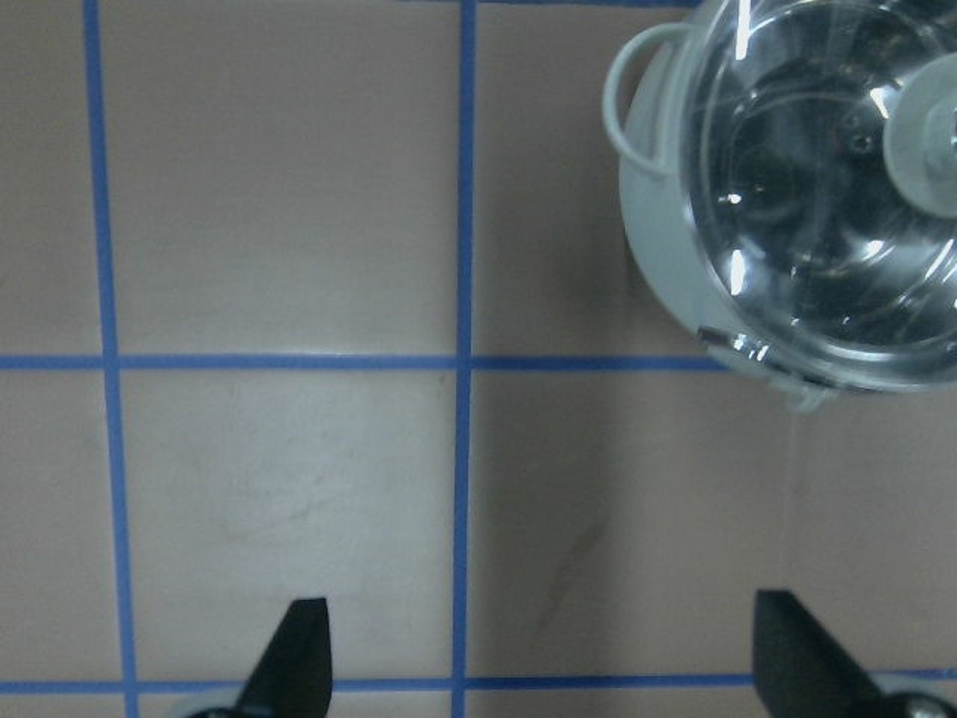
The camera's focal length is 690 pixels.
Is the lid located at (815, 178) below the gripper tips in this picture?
No.
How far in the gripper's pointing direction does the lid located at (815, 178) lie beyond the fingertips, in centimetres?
24.7 centimetres.
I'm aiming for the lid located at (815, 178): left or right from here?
Right.
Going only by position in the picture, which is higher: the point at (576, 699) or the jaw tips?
The jaw tips.
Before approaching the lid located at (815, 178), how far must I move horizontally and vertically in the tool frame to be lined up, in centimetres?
17.7 centimetres right, then 13.6 centimetres up.
